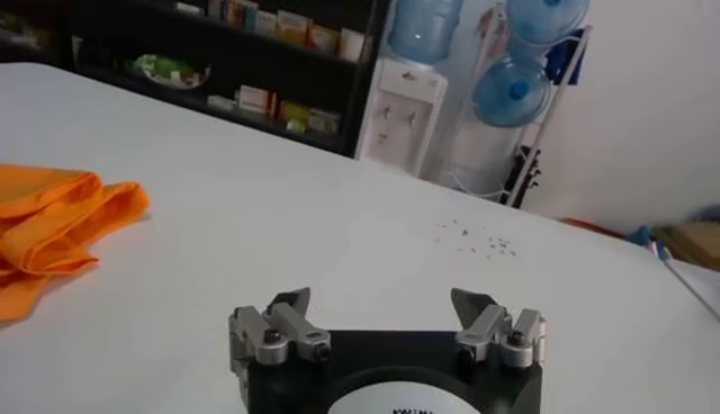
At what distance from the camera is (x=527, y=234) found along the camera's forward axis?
57.2 centimetres

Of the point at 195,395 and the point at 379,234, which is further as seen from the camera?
the point at 379,234

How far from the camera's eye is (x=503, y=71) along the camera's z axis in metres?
1.456

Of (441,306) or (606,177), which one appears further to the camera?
(606,177)

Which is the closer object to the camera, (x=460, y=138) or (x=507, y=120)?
(x=507, y=120)

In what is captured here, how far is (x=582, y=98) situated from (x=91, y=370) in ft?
6.681

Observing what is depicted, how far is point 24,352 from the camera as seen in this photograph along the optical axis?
9.30 inches

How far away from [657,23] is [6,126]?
215.0cm

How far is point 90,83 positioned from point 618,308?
3.090 feet

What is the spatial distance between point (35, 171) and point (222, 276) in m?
0.207

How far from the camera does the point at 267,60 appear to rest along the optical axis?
74.11 inches

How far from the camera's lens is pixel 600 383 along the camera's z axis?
1.092 ft

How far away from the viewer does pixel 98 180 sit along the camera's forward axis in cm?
34.7

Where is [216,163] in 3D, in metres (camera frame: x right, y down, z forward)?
(-0.213, -0.065, 0.530)

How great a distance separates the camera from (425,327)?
0.342 metres

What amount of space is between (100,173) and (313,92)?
1.579 meters

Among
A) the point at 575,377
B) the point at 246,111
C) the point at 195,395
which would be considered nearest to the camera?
the point at 195,395

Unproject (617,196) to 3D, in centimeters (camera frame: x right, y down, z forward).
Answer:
(132.5, -6.5, 191.6)

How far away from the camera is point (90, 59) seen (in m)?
1.862

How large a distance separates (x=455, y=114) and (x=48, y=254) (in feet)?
5.704

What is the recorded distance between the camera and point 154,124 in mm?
599

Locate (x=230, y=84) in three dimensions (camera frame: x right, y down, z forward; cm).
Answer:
(-72.3, -66.5, 197.2)

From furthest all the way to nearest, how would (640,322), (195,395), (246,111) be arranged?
(246,111) → (640,322) → (195,395)
